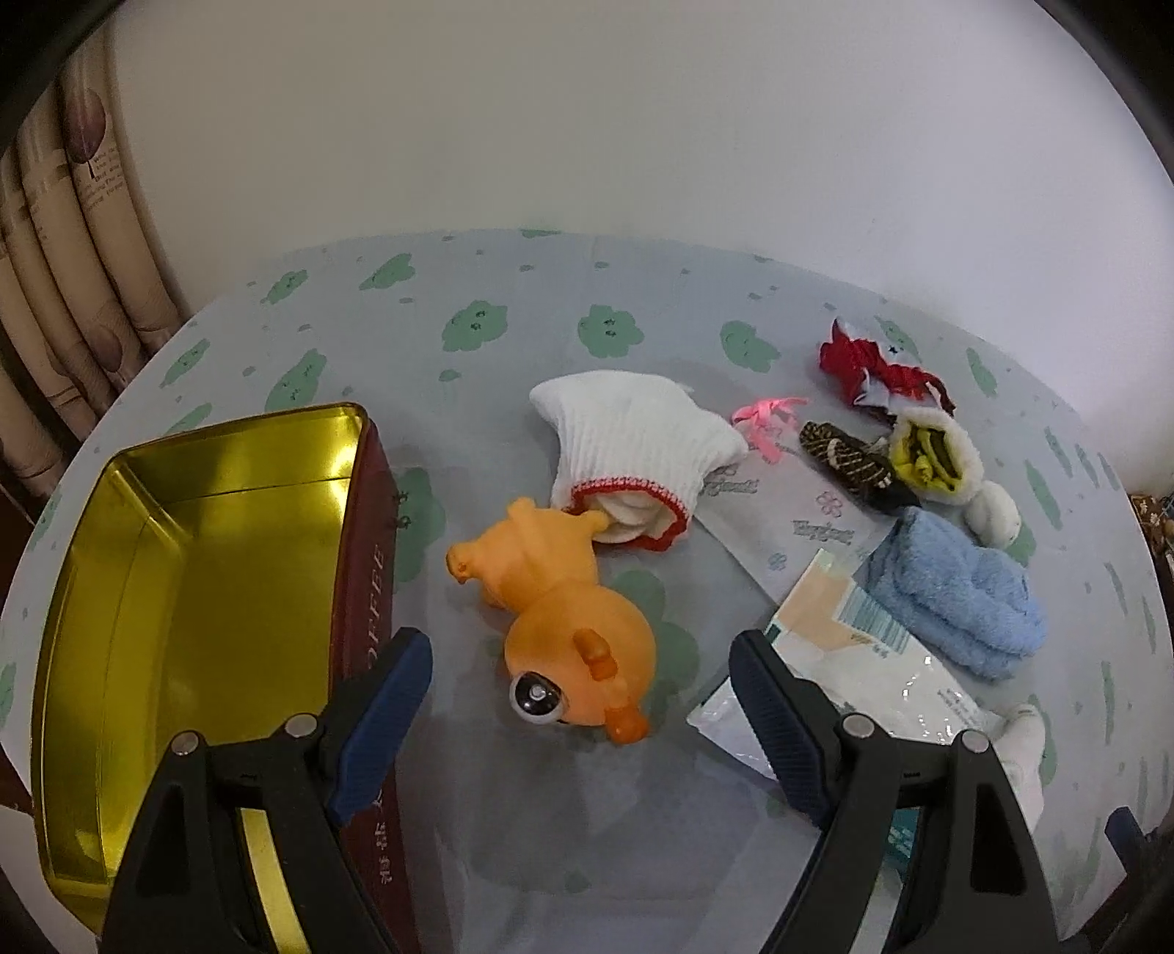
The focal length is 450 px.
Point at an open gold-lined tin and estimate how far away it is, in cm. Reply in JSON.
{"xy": [191, 557], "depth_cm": 17.5}
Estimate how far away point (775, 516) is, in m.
0.188
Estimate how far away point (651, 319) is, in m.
0.295
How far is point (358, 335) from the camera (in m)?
0.284
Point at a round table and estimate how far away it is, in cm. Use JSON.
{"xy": [513, 309], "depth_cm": 29.9}
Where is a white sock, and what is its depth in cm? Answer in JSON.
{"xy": [638, 439], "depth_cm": 18.0}
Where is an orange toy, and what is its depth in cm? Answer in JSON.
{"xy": [565, 624], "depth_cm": 11.9}
